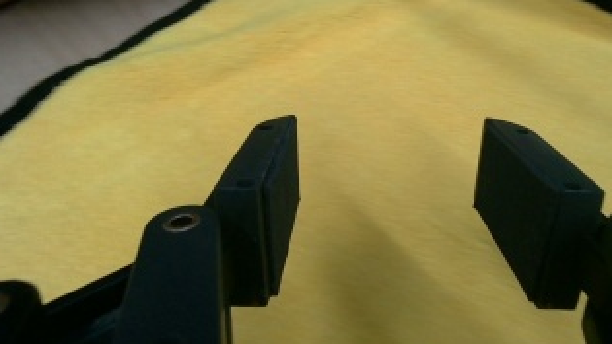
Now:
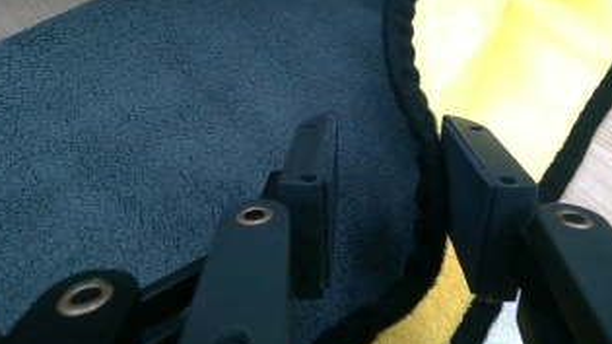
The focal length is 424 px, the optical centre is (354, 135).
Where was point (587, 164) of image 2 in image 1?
hidden
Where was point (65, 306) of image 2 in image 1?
on the gripper
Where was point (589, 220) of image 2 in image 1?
on the gripper
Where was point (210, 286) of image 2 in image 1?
on the gripper
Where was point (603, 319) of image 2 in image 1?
on the gripper
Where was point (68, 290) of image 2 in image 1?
on the gripper
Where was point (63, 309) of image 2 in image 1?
on the gripper
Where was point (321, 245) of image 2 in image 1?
on the gripper
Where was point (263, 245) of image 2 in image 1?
on the gripper
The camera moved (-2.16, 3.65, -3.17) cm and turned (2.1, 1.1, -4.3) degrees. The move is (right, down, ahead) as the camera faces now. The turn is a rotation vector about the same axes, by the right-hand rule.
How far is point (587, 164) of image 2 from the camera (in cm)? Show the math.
Match in image 1: hidden, so can't triangulate
Estimated depth ≈ 16.8 cm
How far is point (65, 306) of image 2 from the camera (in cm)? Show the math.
Match in image 1: it moves with the camera, so can't triangulate
Estimated depth ≈ 5.3 cm
